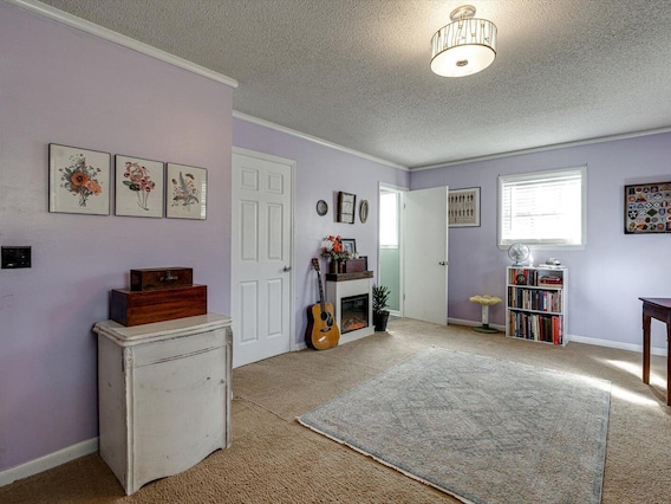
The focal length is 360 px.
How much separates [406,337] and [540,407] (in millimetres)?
2049

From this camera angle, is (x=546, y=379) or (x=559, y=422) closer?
(x=559, y=422)

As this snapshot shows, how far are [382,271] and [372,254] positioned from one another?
105 cm

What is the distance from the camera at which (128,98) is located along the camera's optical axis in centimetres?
220

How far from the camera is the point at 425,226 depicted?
215 inches

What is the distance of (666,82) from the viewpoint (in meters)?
2.82

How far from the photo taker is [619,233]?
4.18 m

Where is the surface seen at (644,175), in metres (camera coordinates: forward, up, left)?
(4.05, 0.83, -3.38)

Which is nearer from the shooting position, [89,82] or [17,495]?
[17,495]

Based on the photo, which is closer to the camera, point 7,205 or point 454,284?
point 7,205

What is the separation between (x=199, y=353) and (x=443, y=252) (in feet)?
13.3

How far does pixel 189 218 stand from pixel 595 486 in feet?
9.04

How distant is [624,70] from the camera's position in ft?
8.60

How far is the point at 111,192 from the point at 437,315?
448 centimetres

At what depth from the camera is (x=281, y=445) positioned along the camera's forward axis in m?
2.13

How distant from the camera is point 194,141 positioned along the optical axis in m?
2.53

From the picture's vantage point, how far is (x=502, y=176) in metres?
5.01

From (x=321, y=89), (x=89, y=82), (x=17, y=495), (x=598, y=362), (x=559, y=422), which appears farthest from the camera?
(x=598, y=362)

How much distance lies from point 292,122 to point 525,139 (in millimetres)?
2744

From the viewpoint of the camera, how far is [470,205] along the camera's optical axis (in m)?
5.32

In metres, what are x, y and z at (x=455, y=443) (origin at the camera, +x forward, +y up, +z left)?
(2.17, -1.13, -0.71)

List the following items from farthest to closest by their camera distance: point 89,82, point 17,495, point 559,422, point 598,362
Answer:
point 598,362
point 559,422
point 89,82
point 17,495

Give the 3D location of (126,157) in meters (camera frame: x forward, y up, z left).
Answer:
(2.18, 0.58, 1.28)
